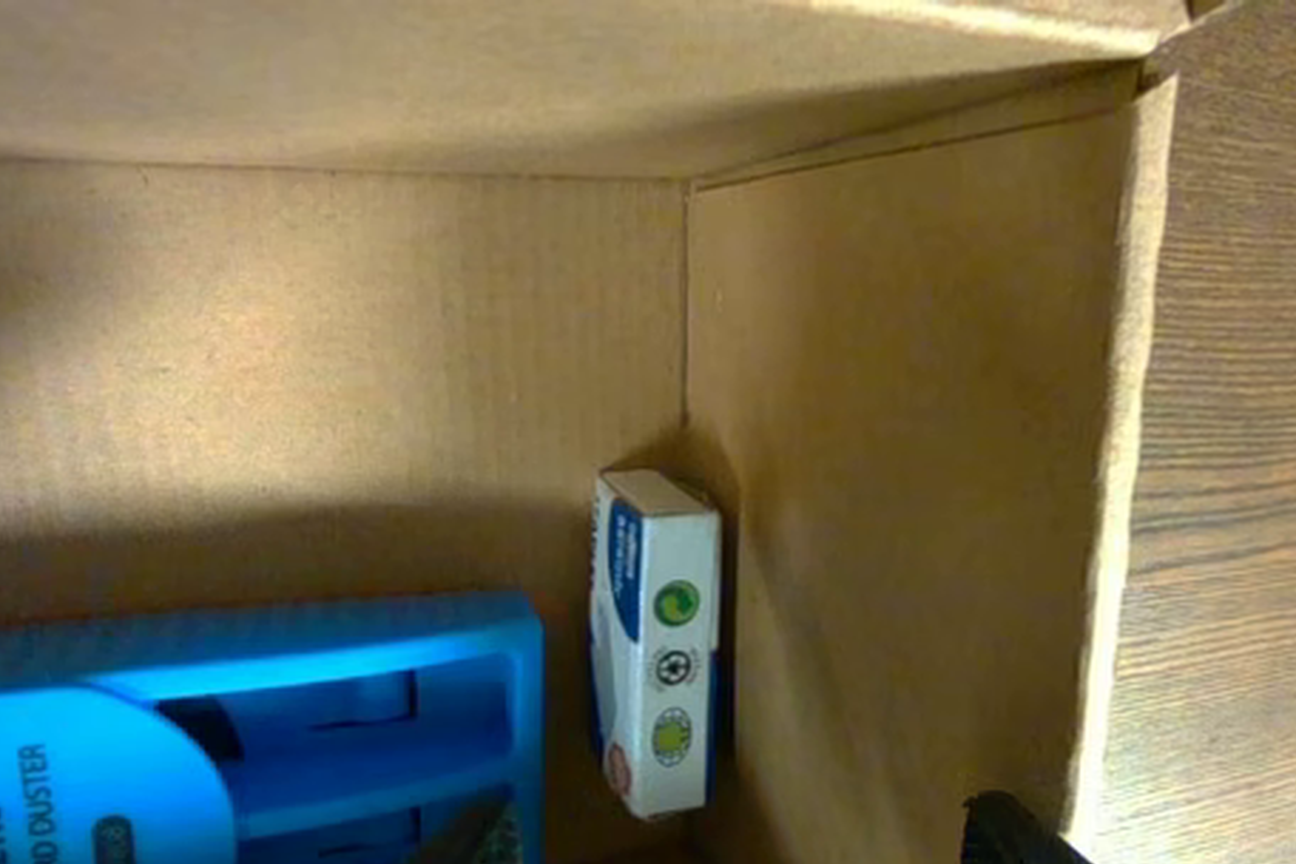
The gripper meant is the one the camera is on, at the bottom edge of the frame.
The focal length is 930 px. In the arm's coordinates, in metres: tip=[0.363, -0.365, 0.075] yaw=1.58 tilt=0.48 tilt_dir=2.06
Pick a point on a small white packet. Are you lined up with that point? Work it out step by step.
Small white packet: pixel (657, 640)
Where the gripper would land: (572, 621)
Error right in the picture ≈ 0.009 m
Error up in the picture ≈ 0.002 m
Picture right, in the arm's axes = (cos(yaw), sin(yaw)) = (cos(1.58), sin(1.58)) = (-0.009, 1.000)
Picture up, in the arm's axes = (-sin(yaw), cos(yaw)) = (-1.000, -0.009)
Move = error right × picture right + error up × picture up = 0.009 × (-0.009, 1.000) + 0.002 × (-1.000, -0.009) = (-0.002, 0.009) m
New position = tip + move = (0.363, -0.365) + (-0.002, 0.009) = (0.361, -0.356) m
Distance to move = √((-0.002)² + 0.009²) = 0.009 m
Lined up (within 0.02 m)? 0.009 < 0.02, so yes
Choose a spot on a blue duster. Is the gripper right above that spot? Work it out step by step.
Blue duster: pixel (98, 825)
Where the gripper would land: (572, 621)
Error right in the picture ≈ -0.067 m
Error up in the picture ≈ -0.013 m
Picture right, in the arm's axes = (cos(yaw), sin(yaw)) = (cos(1.58), sin(1.58)) = (-0.009, 1.000)
Picture up, in the arm's axes = (-sin(yaw), cos(yaw)) = (-1.000, -0.009)
Move = error right × picture right + error up × picture up = -0.067 × (-0.009, 1.000) + (-0.013) × (-1.000, -0.009) = (0.014, -0.067) m
New position = tip + move = (0.363, -0.365) + (0.014, -0.067) = (0.377, -0.432) m
Distance to move = √(0.014² + (-0.067)²) = 0.068 m
Lined up (within 0.02 m)? 0.068 ≥ 0.02, so no
